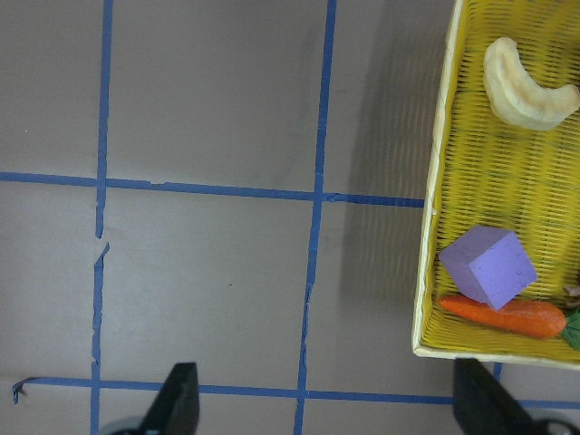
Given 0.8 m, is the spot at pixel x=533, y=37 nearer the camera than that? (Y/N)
Y
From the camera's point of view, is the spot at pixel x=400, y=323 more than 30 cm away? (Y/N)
Y
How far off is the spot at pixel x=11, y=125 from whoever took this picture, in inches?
Estimated at 18.2 in.
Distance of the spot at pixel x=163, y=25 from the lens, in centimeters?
Its depth is about 45.6 cm.
